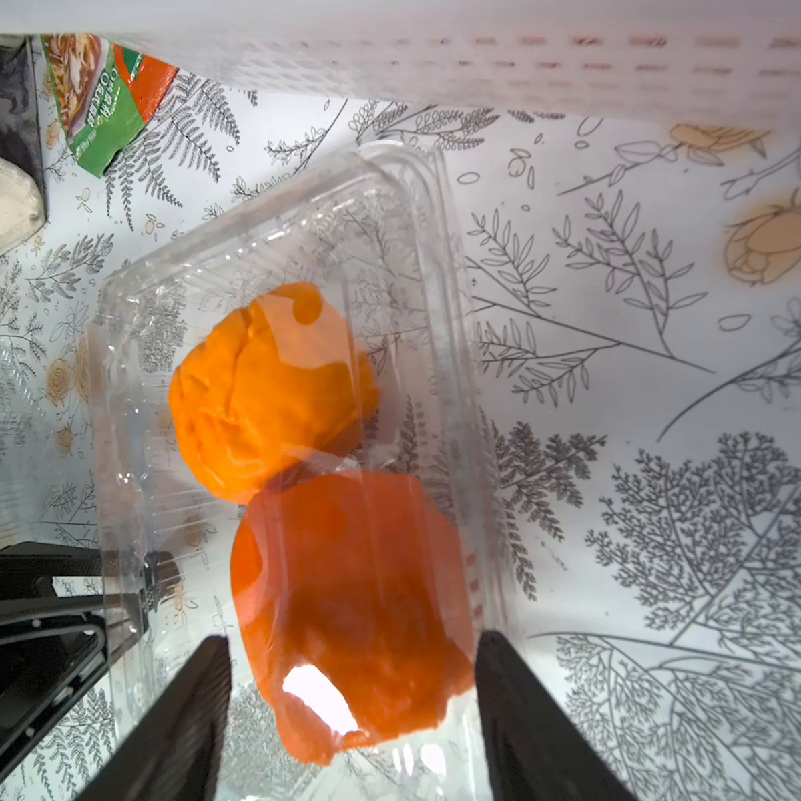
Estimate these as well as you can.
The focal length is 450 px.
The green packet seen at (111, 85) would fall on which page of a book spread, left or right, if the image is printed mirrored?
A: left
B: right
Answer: B
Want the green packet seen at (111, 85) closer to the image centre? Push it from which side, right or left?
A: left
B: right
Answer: A
